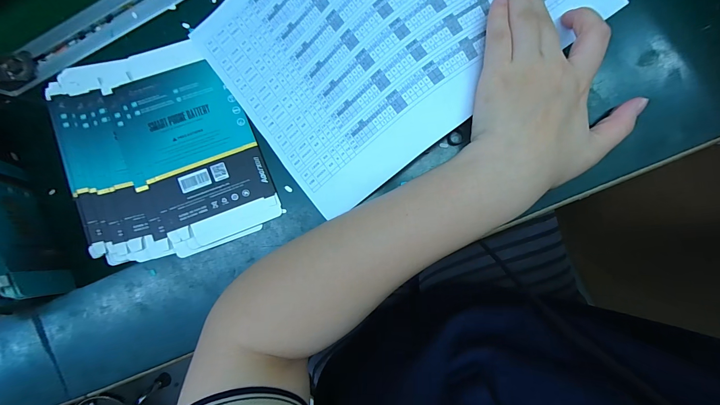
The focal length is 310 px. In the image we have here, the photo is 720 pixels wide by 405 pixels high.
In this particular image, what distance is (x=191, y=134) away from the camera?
271mm

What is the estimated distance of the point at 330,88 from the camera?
0.822 ft

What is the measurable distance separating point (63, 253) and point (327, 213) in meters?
0.262

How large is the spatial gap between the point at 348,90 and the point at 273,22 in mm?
91

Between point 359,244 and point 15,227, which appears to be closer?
point 359,244

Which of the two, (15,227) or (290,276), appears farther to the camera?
(15,227)

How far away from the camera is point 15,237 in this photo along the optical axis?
25.6 centimetres

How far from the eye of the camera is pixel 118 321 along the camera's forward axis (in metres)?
0.299

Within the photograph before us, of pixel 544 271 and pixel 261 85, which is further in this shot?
pixel 544 271

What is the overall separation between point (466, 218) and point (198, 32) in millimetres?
277

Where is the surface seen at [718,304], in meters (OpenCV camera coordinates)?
(0.450, 0.127, 0.391)

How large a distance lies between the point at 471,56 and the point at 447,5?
0.041 metres

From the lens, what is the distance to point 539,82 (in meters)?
0.207

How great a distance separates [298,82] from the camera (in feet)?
0.852

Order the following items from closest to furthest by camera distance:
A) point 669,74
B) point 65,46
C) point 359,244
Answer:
point 359,244 → point 669,74 → point 65,46

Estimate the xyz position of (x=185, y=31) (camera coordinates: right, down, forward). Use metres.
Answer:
(-0.156, -0.153, 0.279)

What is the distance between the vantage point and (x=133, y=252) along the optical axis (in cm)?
26.8

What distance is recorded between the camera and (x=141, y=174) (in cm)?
26.6

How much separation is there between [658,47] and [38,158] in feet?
1.857

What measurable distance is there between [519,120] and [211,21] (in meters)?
0.267

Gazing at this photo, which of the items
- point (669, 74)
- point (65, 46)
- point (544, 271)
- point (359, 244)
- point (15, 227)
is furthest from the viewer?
point (544, 271)

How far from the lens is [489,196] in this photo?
0.198m

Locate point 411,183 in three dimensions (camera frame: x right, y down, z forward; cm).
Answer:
(3.6, -1.3, 21.7)
